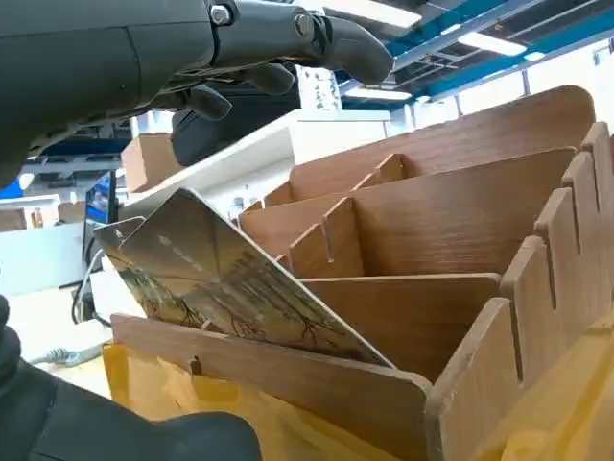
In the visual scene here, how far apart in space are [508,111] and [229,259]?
168mm

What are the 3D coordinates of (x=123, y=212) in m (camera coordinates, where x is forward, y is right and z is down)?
(1.299, -0.589, -0.057)

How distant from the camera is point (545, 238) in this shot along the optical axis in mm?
109

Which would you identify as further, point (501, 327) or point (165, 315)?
point (165, 315)

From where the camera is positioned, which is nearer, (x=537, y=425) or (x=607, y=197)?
(x=537, y=425)

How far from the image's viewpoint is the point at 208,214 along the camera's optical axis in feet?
0.290

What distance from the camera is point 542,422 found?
0.103 m

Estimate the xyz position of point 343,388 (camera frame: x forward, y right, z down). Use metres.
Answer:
(0.097, 0.009, 0.037)

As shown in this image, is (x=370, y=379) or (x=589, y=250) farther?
(x=589, y=250)

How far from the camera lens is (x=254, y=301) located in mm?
108

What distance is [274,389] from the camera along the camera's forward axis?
118 mm

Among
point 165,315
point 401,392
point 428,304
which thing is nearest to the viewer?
point 401,392

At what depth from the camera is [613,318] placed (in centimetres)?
14.5

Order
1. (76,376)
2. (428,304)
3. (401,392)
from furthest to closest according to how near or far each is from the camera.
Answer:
(76,376) → (428,304) → (401,392)

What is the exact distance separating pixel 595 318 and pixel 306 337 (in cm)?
9.5

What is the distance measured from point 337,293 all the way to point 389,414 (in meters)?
0.056

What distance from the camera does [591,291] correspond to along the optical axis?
0.131m

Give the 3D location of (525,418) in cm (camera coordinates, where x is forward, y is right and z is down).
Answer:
(9.8, 5.1, 4.4)

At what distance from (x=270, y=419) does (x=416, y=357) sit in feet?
0.156

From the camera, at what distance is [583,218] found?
12.9 centimetres

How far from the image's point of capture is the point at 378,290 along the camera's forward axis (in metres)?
0.128

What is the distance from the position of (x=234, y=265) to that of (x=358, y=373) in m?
0.038

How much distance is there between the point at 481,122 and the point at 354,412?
171 millimetres
